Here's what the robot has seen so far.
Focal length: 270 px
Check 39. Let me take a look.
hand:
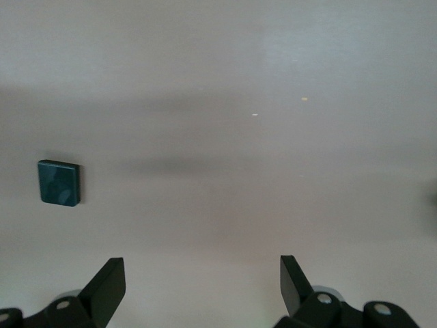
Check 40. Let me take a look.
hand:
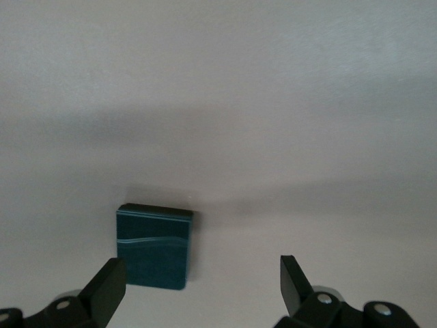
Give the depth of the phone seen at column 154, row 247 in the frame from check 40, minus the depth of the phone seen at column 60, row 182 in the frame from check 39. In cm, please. -23.9 centimeters.
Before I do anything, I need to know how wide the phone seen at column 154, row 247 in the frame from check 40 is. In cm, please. About 6.9 centimeters.
